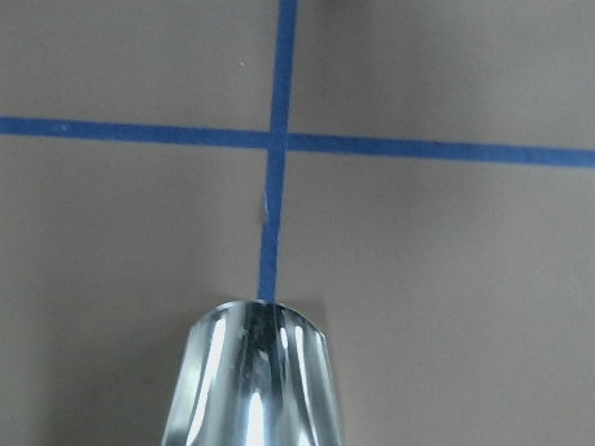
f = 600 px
### How far away from the viewer does the surface at (394,278) sit?
Estimated at 330 mm.

### How far from the camera would you say the surface at (450,348) is?
It's 330 mm away.

### i need the depth for the surface at (408,261)
Approximately 330 mm.

